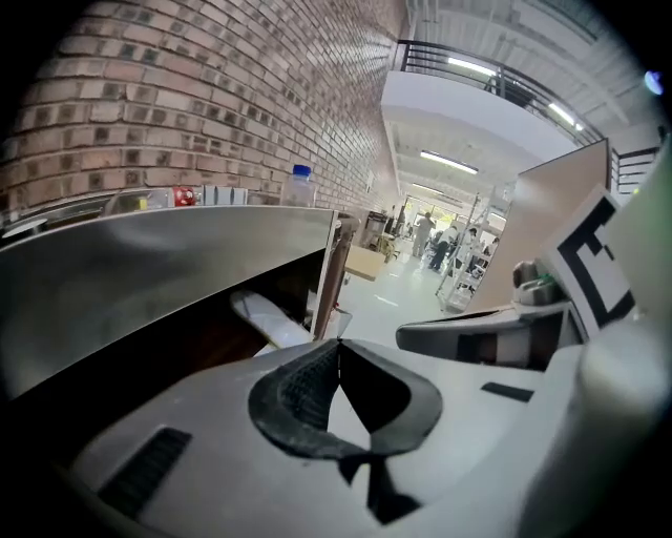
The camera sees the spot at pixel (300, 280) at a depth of 15.7 inches.
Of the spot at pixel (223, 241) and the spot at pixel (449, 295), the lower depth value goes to the spot at pixel (223, 241).
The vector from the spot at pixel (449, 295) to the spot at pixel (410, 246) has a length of 86.6 inches.
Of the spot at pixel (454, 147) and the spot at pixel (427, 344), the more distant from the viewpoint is the spot at pixel (454, 147).
